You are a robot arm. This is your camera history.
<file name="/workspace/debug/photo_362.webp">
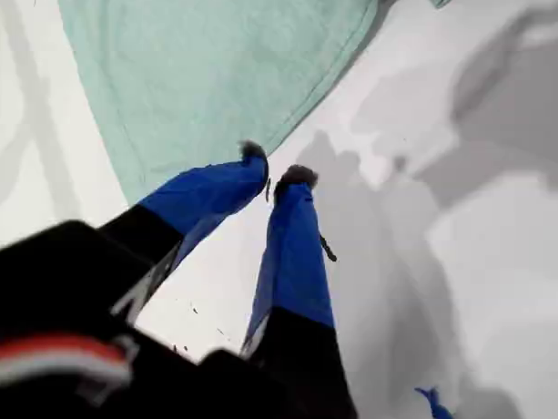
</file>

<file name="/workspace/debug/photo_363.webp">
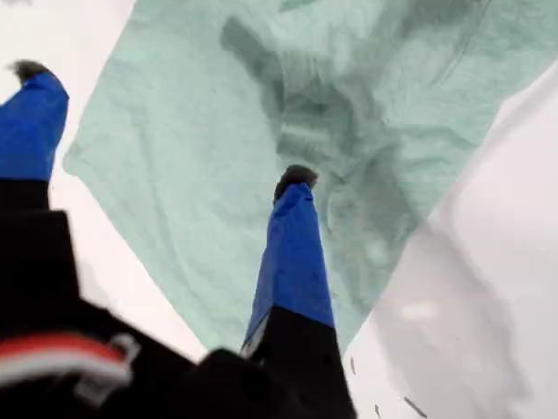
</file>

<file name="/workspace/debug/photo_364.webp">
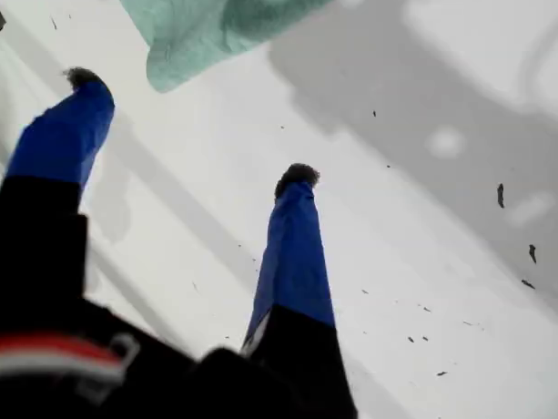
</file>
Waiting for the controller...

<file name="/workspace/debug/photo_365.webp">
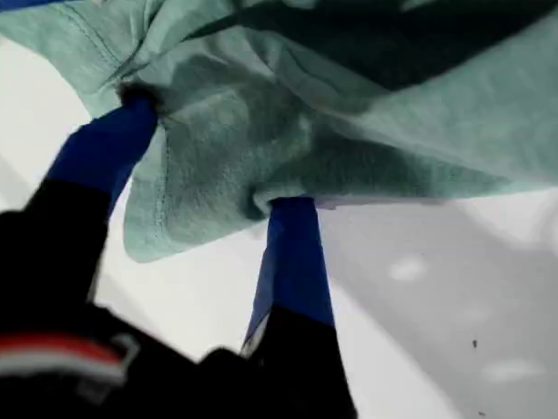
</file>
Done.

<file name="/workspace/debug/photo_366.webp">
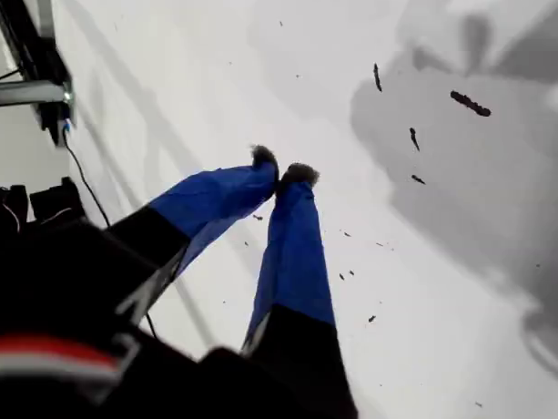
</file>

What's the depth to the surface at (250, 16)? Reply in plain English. The camera is separated from the surface at (250, 16) by 220 mm.
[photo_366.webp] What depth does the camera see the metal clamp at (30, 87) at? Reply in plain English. In camera coordinates, the metal clamp at (30, 87) has a depth of 630 mm.
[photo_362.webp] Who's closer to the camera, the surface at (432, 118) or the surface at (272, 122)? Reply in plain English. Of the surface at (432, 118) and the surface at (272, 122), nearest the camera position is the surface at (432, 118).
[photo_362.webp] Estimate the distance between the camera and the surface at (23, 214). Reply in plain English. The distance between the lens and the surface at (23, 214) is 366 mm.
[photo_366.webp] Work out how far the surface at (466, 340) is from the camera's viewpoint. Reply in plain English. The image puts the surface at (466, 340) at a depth of 178 mm.
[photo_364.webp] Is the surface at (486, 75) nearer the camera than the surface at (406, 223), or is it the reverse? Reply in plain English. Out of the surface at (486, 75) and the surface at (406, 223), closest to the camera is the surface at (486, 75).
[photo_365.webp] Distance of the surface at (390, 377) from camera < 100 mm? no
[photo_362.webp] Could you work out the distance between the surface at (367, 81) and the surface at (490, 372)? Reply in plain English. A string stretched from the surface at (367, 81) to the surface at (490, 372) would measure 127 mm.
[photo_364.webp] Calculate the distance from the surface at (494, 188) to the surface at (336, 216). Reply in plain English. Measured in 3D, the distance from the surface at (494, 188) to the surface at (336, 216) is 83 mm.
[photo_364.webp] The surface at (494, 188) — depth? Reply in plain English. The scene depth at the surface at (494, 188) is 205 mm.
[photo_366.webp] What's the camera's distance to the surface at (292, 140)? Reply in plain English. The depth of the surface at (292, 140) is 224 mm.
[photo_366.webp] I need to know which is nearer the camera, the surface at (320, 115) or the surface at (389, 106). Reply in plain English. Between the surface at (320, 115) and the surface at (389, 106), the one that comes first in depth is the surface at (389, 106).
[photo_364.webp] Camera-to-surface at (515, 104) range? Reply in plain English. The distance from the camera to the surface at (515, 104) is 185 mm.
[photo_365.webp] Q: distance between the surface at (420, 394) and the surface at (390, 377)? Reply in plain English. Measured in 3D, the distance from the surface at (420, 394) to the surface at (390, 377) is 12 mm.
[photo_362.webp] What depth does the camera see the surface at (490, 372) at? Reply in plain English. Looking through the camera, the surface at (490, 372) is about 176 mm away.
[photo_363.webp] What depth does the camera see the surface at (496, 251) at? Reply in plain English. From the lens, the surface at (496, 251) is about 243 mm away.
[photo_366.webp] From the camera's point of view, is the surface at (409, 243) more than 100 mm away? yes
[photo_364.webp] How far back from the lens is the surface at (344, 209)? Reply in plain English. The surface at (344, 209) has a depth from the camera of 249 mm.
